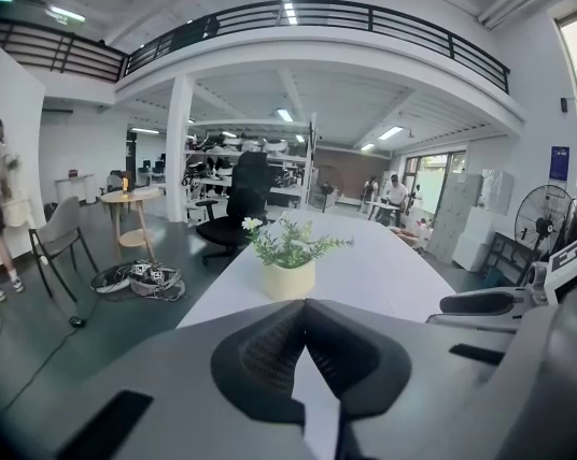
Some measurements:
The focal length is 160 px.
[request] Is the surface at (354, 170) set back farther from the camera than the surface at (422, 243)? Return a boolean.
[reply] True
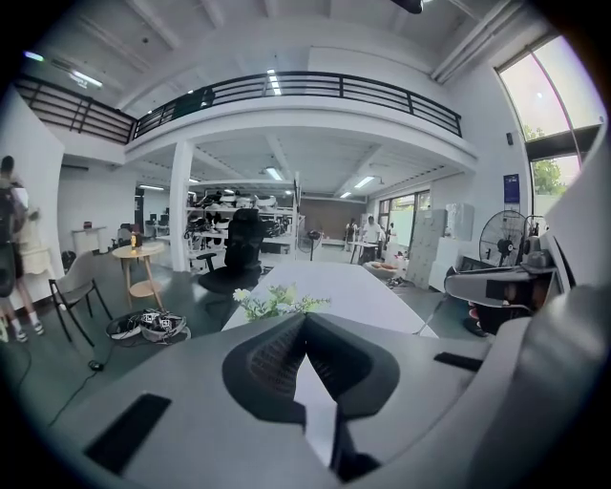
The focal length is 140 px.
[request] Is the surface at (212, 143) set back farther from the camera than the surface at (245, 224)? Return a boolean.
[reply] True
